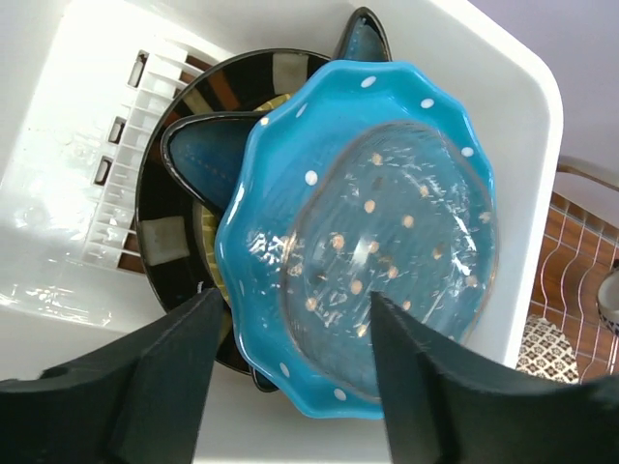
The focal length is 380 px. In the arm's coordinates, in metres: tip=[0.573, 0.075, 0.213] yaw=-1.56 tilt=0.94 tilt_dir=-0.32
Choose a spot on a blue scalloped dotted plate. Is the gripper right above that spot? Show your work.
Blue scalloped dotted plate: pixel (312, 237)
Going straight down, the gripper lands at: (267, 287)
Offset right in the image ~ 0.026 m
Offset up in the image ~ 0.025 m
Image right, in the arm's axes = (cos(yaw), sin(yaw)) = (cos(-1.56), sin(-1.56)) = (0.011, -1.000)
Image up, in the arm's axes = (-sin(yaw), cos(yaw)) = (1.000, 0.011)
Move = offset right * image right + offset up * image up = 0.026 * (0.011, -1.000) + 0.025 * (1.000, 0.011) = (0.025, -0.026) m
Goal = tip + move = (0.573, 0.075) + (0.025, -0.026) = (0.598, 0.049) m
Distance to move = sqrt(0.025**2 + (-0.026)**2) = 0.036 m
Lined up (within 0.02 m)? 0.036 >= 0.02, so no
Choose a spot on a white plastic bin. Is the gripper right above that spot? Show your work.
White plastic bin: pixel (70, 50)
Going straight down, the gripper lands at: (267, 287)
Offset right in the image ~ -0.103 m
Offset up in the image ~ 0.153 m
Image right, in the arm's axes = (cos(yaw), sin(yaw)) = (cos(-1.56), sin(-1.56)) = (0.011, -1.000)
Image up, in the arm's axes = (-sin(yaw), cos(yaw)) = (1.000, 0.011)
Move = offset right * image right + offset up * image up = -0.103 * (0.011, -1.000) + 0.153 * (1.000, 0.011) = (0.152, 0.105) m
Goal = tip + move = (0.573, 0.075) + (0.152, 0.105) = (0.725, 0.180) m
Distance to move = sqrt(0.152**2 + 0.105**2) = 0.185 m
Lined up (within 0.02 m)? 0.185 >= 0.02, so no
